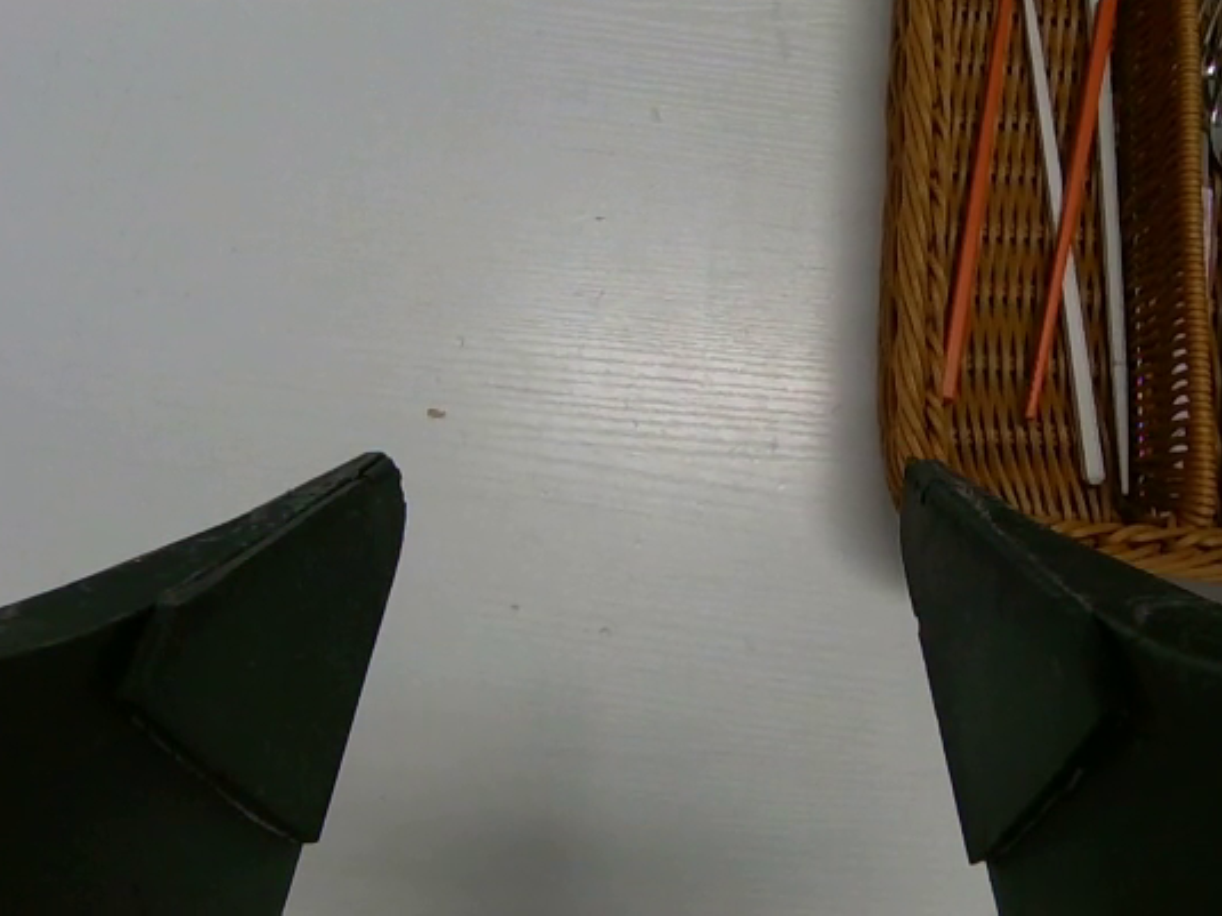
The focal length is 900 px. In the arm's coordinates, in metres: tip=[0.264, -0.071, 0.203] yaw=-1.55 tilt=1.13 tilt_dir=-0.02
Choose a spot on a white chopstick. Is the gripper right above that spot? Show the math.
White chopstick: pixel (1086, 403)
Spot straight below the gripper: (625, 546)
Error right in the image ≈ 0.175 m
Error up in the image ≈ 0.053 m
Image right, in the arm's axes = (cos(yaw), sin(yaw)) = (cos(-1.55), sin(-1.55)) = (0.021, -1.000)
Image up, in the arm's axes = (-sin(yaw), cos(yaw)) = (1.000, 0.021)
Move = error right * image right + error up * image up = 0.175 * (0.021, -1.000) + 0.053 * (1.000, 0.021) = (0.057, -0.174) m
Goal = tip + move = (0.264, -0.071) + (0.057, -0.174) = (0.321, -0.245) m
Distance to move = sqrt(0.057^2 + (-0.174)^2) = 0.183 m
Lined up (within 0.02 m)? 0.183 >= 0.02, so no
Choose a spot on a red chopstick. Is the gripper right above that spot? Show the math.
Red chopstick: pixel (1111, 1)
Spot straight below the gripper: (625, 546)
Error right in the image ≈ 0.202 m
Error up in the image ≈ 0.226 m
Image right, in the arm's axes = (cos(yaw), sin(yaw)) = (cos(-1.55), sin(-1.55)) = (0.021, -1.000)
Image up, in the arm's axes = (-sin(yaw), cos(yaw)) = (1.000, 0.021)
Move = error right * image right + error up * image up = 0.202 * (0.021, -1.000) + 0.226 * (1.000, 0.021) = (0.230, -0.197) m
Goal = tip + move = (0.264, -0.071) + (0.230, -0.197) = (0.494, -0.268) m
Distance to move = sqrt(0.230^2 + (-0.197)^2) = 0.303 m
Lined up (within 0.02 m)? 0.303 >= 0.02, so no
